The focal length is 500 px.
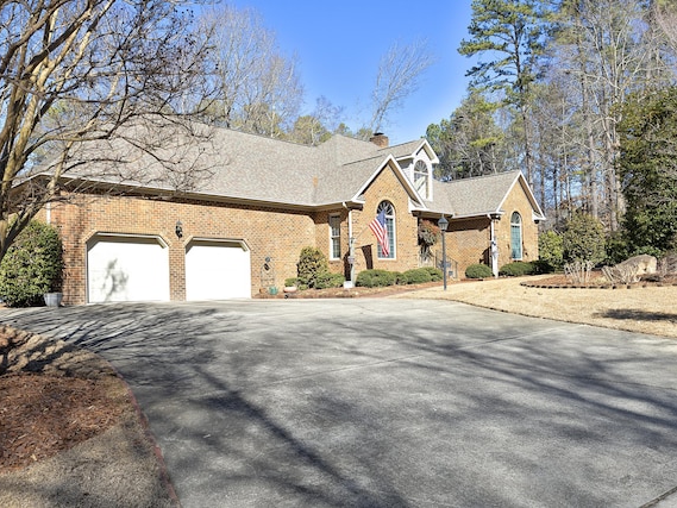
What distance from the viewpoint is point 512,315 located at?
1185cm

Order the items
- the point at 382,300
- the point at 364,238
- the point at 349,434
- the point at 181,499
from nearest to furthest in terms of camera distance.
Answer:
the point at 181,499
the point at 349,434
the point at 382,300
the point at 364,238

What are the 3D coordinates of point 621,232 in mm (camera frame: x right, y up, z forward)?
(11438, 866, 20770)

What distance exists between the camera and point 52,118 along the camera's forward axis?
21.6ft

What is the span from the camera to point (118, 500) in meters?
3.25

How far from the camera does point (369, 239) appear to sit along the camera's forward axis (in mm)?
20786

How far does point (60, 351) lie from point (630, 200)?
2026 centimetres

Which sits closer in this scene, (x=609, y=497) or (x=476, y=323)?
(x=609, y=497)

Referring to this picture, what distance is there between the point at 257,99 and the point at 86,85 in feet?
98.1

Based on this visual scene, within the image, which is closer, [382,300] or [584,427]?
[584,427]

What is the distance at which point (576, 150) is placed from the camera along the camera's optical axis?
3752 centimetres

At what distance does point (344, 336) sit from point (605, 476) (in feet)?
18.9

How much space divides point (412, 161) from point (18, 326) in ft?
61.3

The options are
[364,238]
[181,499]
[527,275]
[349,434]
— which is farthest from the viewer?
[527,275]

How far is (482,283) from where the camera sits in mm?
20368

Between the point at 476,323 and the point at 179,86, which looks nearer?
the point at 179,86

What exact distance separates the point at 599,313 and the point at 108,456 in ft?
34.9

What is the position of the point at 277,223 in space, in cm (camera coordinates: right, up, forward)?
(-240, 122, 1984)

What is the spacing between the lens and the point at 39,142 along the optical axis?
5099 millimetres

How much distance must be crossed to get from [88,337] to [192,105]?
4.50 meters

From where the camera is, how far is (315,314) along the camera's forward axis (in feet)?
38.8

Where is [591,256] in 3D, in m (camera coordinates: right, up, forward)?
(11.15, -0.11, 22.57)

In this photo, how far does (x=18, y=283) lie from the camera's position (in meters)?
13.1
